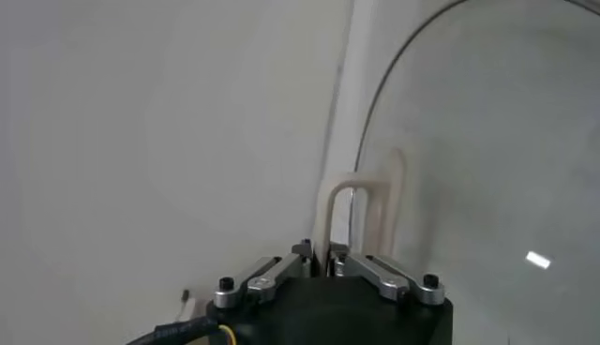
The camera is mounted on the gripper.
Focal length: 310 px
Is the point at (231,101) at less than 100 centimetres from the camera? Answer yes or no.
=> Yes
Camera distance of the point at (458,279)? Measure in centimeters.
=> 17.6 centimetres
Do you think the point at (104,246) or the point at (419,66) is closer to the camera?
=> The point at (419,66)
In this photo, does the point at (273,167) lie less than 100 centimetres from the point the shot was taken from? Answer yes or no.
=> Yes
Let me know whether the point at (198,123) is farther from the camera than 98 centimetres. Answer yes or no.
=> No
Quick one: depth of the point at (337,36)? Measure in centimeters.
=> 48.4 centimetres
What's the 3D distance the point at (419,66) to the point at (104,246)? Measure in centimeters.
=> 56.7 centimetres
